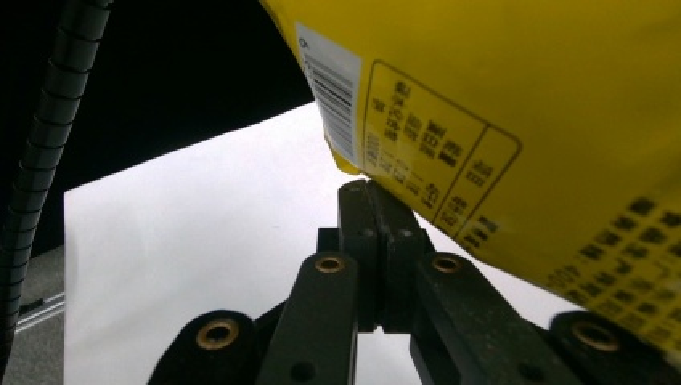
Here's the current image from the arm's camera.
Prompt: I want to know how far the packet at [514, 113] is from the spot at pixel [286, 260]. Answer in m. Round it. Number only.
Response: 0.23

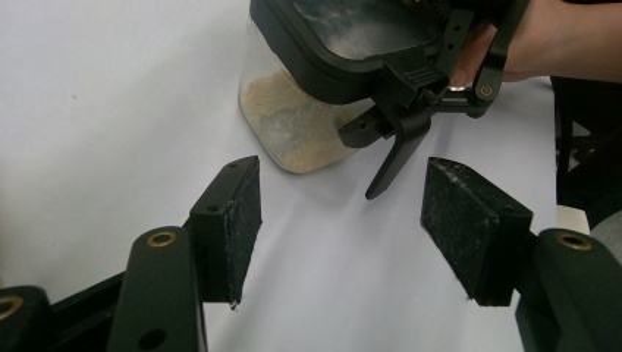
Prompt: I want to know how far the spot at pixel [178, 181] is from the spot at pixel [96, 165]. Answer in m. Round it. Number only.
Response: 0.04

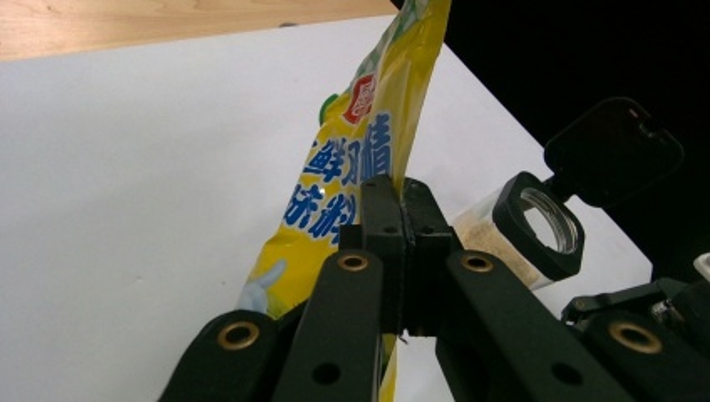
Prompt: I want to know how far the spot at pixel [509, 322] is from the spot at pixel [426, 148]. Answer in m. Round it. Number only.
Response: 0.34

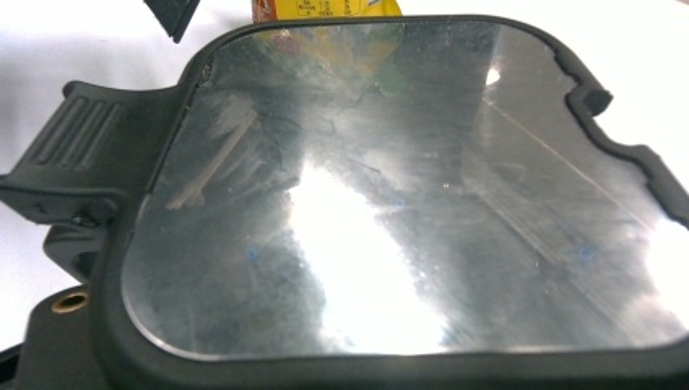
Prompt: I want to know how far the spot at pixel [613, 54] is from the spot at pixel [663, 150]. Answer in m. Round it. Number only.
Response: 0.09

